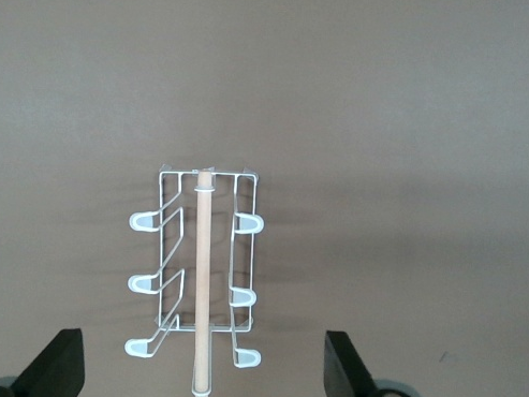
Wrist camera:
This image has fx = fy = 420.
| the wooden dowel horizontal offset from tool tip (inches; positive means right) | -0.6 |
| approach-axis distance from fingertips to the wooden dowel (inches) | 9.6 |
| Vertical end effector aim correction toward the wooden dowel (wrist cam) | up |
